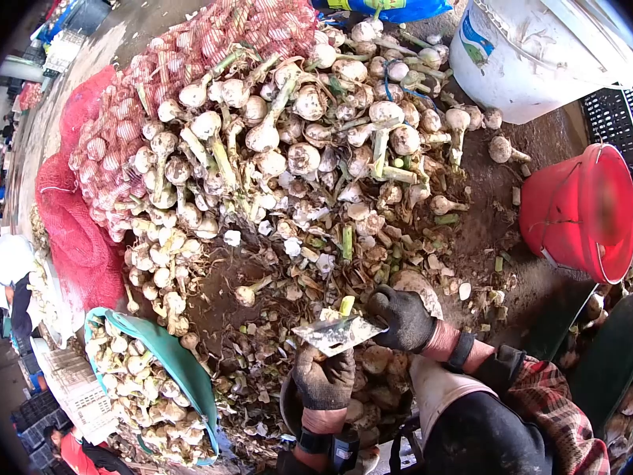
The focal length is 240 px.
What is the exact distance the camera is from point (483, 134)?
1.363ft

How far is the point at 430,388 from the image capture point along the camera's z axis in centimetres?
24.6

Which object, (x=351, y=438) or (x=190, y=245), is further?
(x=190, y=245)

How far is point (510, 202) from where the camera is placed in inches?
16.16

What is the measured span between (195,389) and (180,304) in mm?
215

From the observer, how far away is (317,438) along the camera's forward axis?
0.242 m

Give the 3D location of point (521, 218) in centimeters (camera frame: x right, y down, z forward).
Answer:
(45.0, -4.6, 39.3)

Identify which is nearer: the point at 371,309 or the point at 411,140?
the point at 371,309

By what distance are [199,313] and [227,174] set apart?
1.324 feet

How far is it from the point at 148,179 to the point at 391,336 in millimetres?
471

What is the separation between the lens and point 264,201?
0.427 meters

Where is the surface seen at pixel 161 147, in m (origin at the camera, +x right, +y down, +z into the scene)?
(-0.259, -0.151, 0.325)

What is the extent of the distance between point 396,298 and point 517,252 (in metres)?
0.371

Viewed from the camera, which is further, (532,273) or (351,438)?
(532,273)

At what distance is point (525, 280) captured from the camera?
1.347ft

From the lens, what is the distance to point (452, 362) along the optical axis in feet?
0.832

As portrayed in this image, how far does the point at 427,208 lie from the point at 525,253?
0.281m

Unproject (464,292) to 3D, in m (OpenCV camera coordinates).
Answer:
(0.309, 0.113, 0.434)

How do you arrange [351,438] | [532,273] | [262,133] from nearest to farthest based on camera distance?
[351,438]
[262,133]
[532,273]

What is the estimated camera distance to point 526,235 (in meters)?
0.393

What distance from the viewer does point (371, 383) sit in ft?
1.326

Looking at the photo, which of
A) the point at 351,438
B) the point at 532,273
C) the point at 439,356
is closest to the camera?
the point at 351,438

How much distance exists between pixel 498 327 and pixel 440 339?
0.990ft
